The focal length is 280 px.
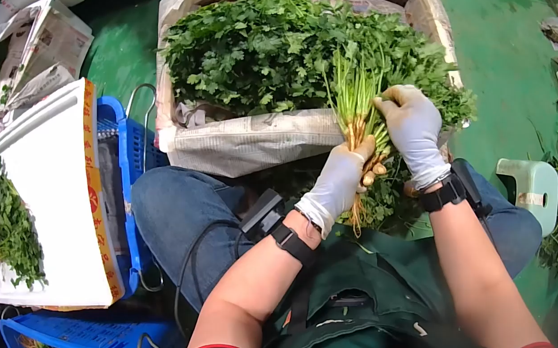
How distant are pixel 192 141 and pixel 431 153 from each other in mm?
376

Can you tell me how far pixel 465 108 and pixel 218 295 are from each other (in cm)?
50.2

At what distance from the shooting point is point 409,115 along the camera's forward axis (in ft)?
1.002

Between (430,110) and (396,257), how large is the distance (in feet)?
0.943

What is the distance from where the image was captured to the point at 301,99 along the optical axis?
0.470m

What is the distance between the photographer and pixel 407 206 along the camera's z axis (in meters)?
0.706

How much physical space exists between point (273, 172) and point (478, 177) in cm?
50.9

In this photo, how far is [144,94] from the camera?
850 millimetres

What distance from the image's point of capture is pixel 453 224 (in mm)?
276

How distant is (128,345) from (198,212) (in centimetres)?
38.8

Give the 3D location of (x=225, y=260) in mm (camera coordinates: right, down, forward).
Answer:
(-75, 116, 359)

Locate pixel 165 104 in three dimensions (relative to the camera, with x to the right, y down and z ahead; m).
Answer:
(-0.210, -0.129, 0.464)

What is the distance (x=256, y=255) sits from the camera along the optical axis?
12.91 inches

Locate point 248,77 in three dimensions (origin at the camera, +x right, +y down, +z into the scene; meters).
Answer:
(-0.053, -0.160, 0.436)

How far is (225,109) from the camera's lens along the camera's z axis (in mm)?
505

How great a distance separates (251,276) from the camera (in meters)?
0.316

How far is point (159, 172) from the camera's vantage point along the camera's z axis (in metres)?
0.352
